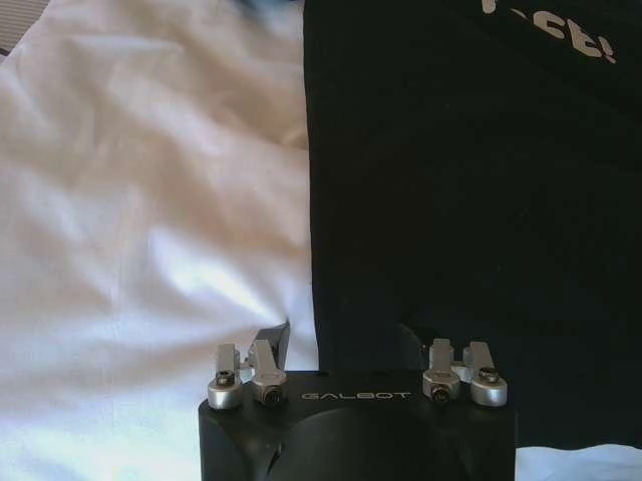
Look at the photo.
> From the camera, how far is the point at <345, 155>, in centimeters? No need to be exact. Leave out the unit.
26
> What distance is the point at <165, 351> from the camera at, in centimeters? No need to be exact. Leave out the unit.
20
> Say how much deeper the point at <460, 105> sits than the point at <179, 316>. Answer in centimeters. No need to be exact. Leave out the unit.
10
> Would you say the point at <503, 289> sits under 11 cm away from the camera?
no
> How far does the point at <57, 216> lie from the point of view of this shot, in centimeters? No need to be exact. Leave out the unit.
22
